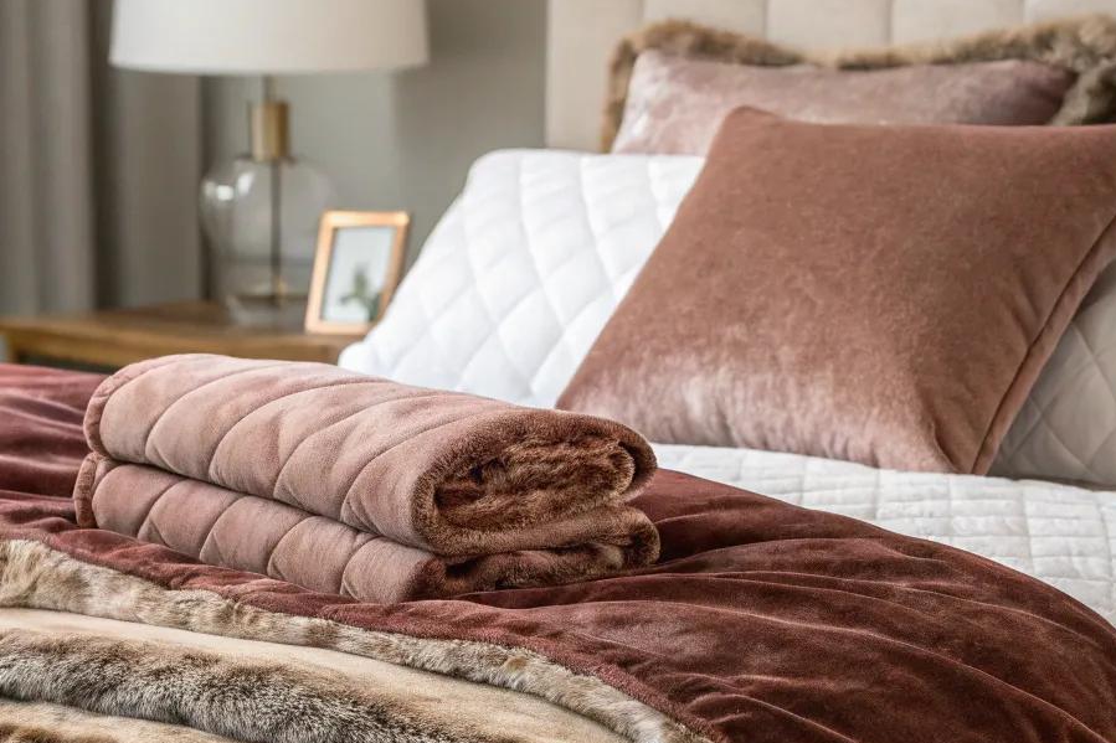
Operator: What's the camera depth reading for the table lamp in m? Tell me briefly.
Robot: 3.98 meters.
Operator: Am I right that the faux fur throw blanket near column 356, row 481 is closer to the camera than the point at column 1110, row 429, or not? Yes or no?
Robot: Yes.
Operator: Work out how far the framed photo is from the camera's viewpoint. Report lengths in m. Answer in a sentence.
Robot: It's roughly 4.12 meters from the lens.
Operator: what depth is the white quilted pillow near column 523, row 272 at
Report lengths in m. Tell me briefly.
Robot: 3.41 meters.
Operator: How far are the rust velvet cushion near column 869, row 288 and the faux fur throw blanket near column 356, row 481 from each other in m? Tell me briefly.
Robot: Approximately 0.66 meters.
